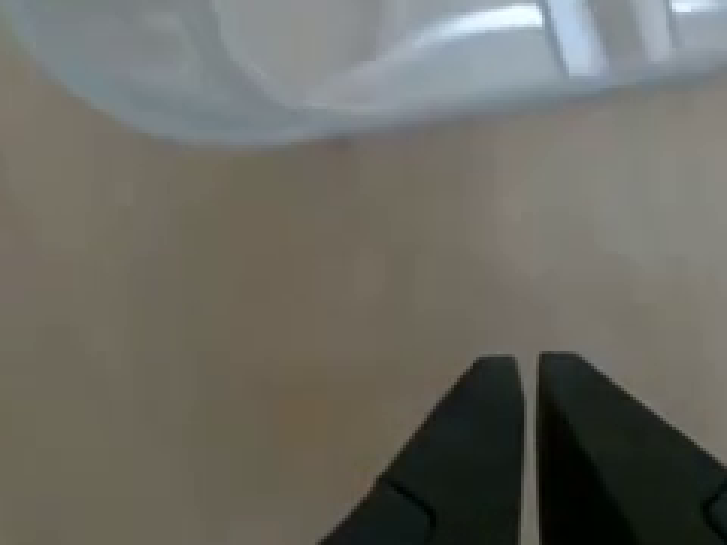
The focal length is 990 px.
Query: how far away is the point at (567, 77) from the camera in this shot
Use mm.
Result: The point at (567, 77) sits about 171 mm away.
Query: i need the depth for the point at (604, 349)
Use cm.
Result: Depth: 17.3 cm.
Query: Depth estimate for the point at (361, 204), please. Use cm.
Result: About 17.3 cm.
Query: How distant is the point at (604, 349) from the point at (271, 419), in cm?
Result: ~6.0 cm
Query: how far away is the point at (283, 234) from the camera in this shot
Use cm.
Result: Somewhere near 17.3 cm.
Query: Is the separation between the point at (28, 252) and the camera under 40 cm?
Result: Yep.
